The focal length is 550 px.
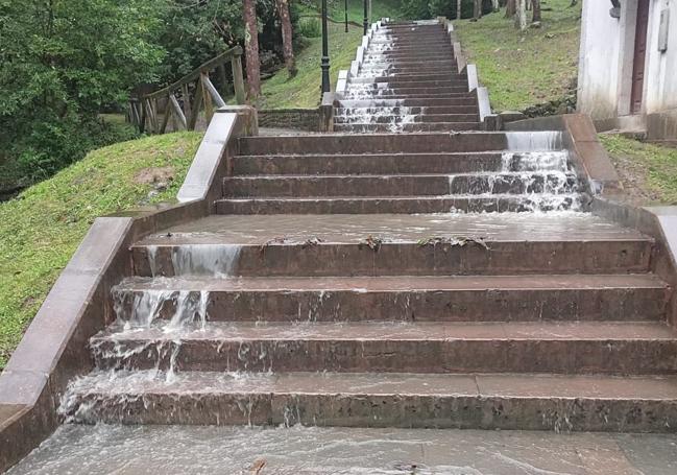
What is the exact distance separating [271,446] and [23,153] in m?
9.89

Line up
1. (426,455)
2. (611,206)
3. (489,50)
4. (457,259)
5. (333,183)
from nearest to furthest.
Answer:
1. (426,455)
2. (457,259)
3. (611,206)
4. (333,183)
5. (489,50)

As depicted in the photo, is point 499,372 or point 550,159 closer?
point 499,372

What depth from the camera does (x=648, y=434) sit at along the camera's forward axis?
10.5 feet

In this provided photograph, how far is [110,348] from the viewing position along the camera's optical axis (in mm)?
3877

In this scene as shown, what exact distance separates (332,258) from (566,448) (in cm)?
218

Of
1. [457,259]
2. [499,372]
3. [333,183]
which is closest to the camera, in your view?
[499,372]

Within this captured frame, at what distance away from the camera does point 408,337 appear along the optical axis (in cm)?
371

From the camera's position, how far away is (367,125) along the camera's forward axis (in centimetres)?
1179

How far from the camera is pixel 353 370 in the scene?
3723mm

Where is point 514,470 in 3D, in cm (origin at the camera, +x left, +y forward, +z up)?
(-92, 286, -122)

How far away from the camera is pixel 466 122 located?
458 inches

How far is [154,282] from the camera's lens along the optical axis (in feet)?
14.7

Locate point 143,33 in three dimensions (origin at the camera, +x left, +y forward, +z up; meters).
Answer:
(4.60, 12.89, 4.80)

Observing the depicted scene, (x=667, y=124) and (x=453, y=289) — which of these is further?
(x=667, y=124)

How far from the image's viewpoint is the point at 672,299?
3.80m

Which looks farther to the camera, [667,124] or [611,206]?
[667,124]

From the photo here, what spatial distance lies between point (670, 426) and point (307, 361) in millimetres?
2245

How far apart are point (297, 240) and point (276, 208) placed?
6.37 ft

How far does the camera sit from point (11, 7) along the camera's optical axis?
1069 cm

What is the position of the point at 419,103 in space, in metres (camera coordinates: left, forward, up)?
(-1.89, 12.70, 3.10)

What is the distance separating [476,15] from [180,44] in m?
14.7

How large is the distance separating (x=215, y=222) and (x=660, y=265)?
4199mm
